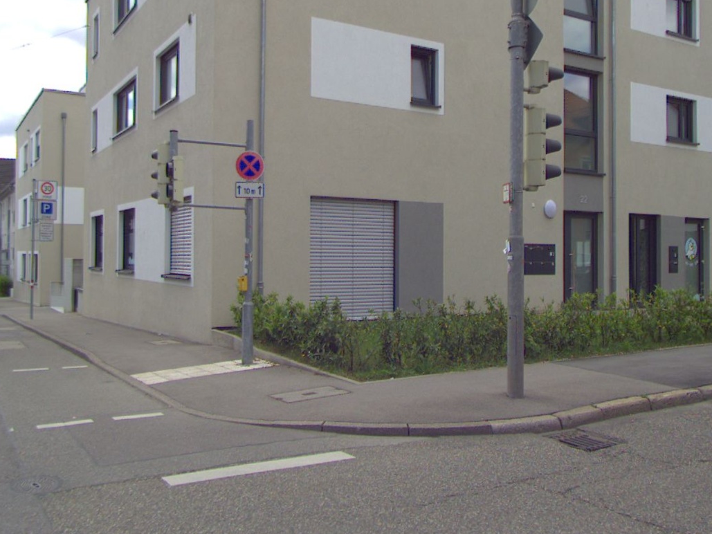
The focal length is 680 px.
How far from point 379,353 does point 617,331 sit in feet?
13.7

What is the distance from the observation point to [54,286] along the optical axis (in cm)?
2926

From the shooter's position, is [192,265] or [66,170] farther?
[66,170]

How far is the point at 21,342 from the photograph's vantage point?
13.0 meters

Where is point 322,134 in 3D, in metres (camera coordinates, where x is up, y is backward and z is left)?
(2.48, -13.13, 0.66)

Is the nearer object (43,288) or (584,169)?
(584,169)

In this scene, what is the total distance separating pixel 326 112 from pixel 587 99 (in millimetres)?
8095

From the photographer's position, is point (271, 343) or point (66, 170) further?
point (66, 170)

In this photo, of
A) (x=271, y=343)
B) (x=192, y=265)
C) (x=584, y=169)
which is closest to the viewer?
(x=271, y=343)

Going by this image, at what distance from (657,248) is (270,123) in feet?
38.8

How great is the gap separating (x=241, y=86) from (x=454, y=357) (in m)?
6.31

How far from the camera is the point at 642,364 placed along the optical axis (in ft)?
29.0

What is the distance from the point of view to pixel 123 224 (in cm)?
1800

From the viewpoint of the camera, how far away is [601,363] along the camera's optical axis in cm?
902

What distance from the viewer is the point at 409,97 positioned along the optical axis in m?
14.5

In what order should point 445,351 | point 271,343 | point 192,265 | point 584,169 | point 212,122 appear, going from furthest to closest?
point 584,169 > point 192,265 > point 212,122 > point 271,343 > point 445,351

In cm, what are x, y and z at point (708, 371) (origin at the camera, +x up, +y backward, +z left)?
(-122, -860, -428)

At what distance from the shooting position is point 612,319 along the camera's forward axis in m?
10.9

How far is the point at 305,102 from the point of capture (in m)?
12.9

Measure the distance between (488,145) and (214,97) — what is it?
659 cm

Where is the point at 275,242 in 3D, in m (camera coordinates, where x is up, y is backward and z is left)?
(0.44, -12.67, 1.51)

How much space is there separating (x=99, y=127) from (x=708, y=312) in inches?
639

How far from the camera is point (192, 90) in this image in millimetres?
12557
